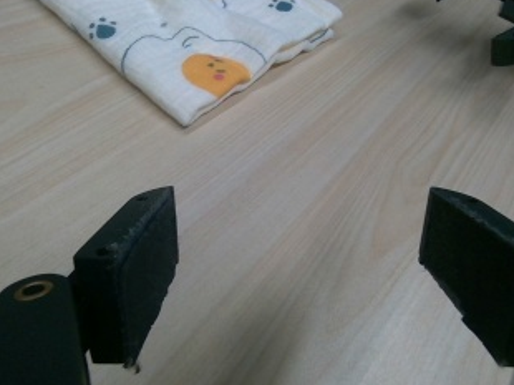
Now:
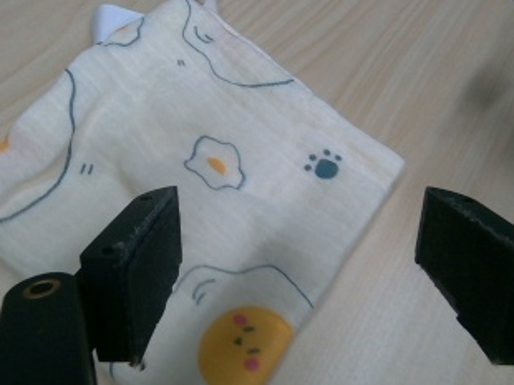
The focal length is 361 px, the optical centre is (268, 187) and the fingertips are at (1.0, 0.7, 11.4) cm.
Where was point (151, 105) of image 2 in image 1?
out of view
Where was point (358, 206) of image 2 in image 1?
[304, 25]
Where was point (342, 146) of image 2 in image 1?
out of view
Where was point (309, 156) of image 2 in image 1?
[272, 0]
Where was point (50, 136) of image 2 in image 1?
out of view
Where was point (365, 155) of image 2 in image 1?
[313, 3]
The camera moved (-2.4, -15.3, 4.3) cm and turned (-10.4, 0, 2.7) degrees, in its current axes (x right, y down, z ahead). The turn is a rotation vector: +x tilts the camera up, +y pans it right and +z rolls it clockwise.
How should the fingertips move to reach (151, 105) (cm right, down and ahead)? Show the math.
Same point in image 1: out of view, so can't triangulate
Depth: about 16.2 cm
Right of the camera = (x - centre x) * depth / focal length = (151 - 268) * 16.2 / 361 = -5.3 cm
Down from the camera = (y - centre y) * depth / focal length = (105 - 187) * 16.2 / 361 = -3.7 cm
From the fingertips = (right, down, depth) - fingertips = (-5.3, -3.7, 16.2) - (1.0, 0.7, 11.4) = (-6.3, -4.4, 4.8) cm
If I closed now, would that point be between the fingertips? no
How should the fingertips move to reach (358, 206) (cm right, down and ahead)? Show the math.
Same point in image 1: (304, 25)
Lens distortion: small
Without the rotation = (304, 25) rotated by (10.4, 0, -2.7) degrees = (298, -63)
Shift in y = -63 - 206 = -269 px
Pixels from centre = -63 - 187 = -250 px
Depth = (focal length * move down - pixels from centre * move ahead) / shift = (361 * (-15.3) - (-250) * 4.3) / (-269) = (-5523.3 - (-1075)) / (-269) = -4448.3 / (-269) = 16.5 cm
Right of the camera = (x - centre x) * depth / focal length = (358 - 268) * 16.5 / 361 = 4.1 cm
Down from the camera = (y - centre y) * depth / focal length = (206 - 187) * 16.5 / 361 = 0.9 cm
From the fingertips = (right, down, depth) - fingertips = (4.1, 0.9, 16.5) - (1.0, 0.7, 11.4) = (3.1, 0.2, 5.1) cm
If I closed now, would that point be between the fingertips? no
